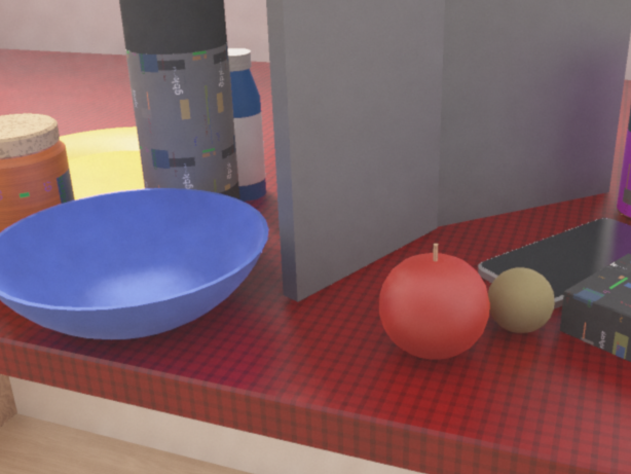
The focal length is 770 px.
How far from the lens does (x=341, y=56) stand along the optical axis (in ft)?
1.569

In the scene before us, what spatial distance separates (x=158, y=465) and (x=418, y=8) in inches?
53.81

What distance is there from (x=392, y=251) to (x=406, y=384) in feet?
0.535

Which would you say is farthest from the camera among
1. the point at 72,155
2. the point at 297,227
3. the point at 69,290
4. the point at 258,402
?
the point at 72,155

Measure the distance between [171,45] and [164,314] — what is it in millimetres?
207

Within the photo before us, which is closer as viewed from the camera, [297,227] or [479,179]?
[297,227]

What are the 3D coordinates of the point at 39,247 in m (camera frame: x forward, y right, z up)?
(0.540, -0.194, -0.007)

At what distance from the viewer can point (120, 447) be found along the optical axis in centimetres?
170.9

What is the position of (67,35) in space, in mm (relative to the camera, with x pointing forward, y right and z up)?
(1345, -436, 354)

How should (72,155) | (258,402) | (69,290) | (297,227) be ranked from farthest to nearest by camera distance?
(72,155), (69,290), (297,227), (258,402)

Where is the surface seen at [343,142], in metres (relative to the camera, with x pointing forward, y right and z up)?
(0.502, 0.019, 0.062)

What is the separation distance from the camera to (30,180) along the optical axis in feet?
1.792

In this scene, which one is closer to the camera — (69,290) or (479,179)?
(69,290)

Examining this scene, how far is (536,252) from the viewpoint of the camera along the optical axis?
555mm

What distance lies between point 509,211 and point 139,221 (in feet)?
0.994

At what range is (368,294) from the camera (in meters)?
0.524

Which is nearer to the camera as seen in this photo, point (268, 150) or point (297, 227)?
point (297, 227)

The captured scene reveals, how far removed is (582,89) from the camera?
623 mm

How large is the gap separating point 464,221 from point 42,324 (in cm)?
34.1

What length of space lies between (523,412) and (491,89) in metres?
0.280

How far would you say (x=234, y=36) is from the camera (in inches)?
48.34

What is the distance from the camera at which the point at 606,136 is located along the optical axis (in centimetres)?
65.2

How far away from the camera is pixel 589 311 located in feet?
1.482
